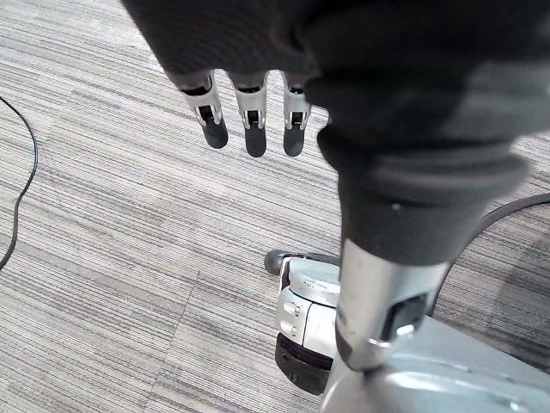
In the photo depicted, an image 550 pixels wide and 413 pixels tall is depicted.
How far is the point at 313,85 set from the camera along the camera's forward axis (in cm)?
6.1

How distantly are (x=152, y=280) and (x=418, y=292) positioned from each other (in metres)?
0.61

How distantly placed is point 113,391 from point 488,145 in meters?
0.73

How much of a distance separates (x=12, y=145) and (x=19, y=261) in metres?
0.28

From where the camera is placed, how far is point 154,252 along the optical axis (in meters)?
0.58

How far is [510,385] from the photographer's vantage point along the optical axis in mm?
104

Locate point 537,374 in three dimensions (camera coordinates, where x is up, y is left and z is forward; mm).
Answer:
(-79, -126, 126)

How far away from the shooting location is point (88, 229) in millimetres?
591

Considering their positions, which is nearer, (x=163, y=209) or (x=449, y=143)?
(x=449, y=143)

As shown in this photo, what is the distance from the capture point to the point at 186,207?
599 mm

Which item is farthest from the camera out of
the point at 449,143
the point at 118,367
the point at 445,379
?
the point at 118,367

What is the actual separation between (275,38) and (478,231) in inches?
26.88

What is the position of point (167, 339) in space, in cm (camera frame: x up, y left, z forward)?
(-26.6, 24.5, 55.6)

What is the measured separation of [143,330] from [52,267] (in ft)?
0.82

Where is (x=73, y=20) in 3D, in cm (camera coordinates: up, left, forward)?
(51.0, 54.8, 67.4)

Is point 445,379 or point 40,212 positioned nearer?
point 445,379

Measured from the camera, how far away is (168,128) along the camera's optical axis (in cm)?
62.9

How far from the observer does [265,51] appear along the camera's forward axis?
69 millimetres

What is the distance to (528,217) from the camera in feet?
1.92

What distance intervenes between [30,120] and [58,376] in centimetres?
59.3

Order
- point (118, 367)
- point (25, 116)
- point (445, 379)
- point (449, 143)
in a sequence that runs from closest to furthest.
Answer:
point (449, 143) < point (445, 379) < point (118, 367) < point (25, 116)

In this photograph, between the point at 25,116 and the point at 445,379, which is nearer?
the point at 445,379

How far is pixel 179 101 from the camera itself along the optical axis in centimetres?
63.9
